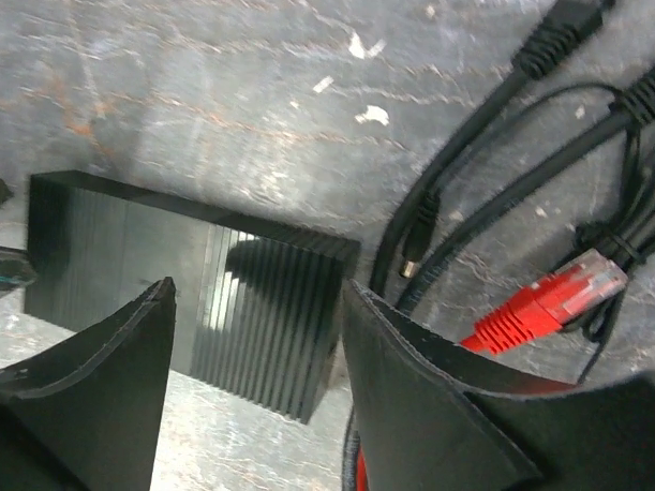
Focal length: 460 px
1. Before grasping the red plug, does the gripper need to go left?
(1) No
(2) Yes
1
